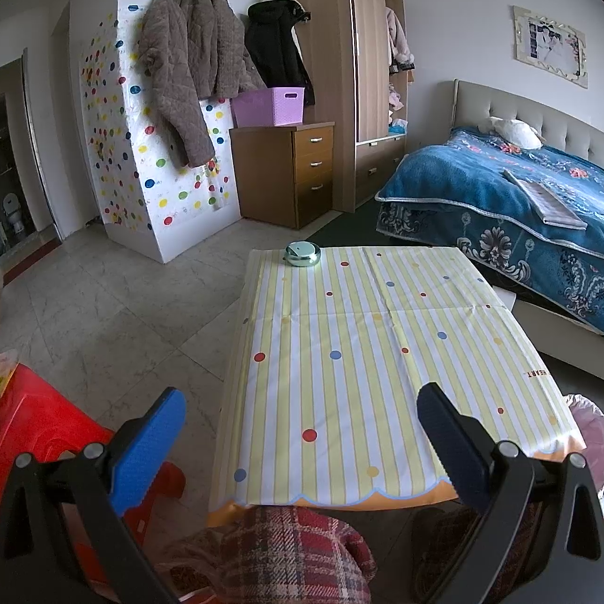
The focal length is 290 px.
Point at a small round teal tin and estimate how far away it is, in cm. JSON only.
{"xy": [303, 254], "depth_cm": 53.3}
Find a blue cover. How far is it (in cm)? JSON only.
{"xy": [536, 220], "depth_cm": 48.9}
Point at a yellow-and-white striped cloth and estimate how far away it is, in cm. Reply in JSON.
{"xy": [372, 351], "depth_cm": 37.7}
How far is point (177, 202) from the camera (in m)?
1.354
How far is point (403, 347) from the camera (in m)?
0.378
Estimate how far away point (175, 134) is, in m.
1.068
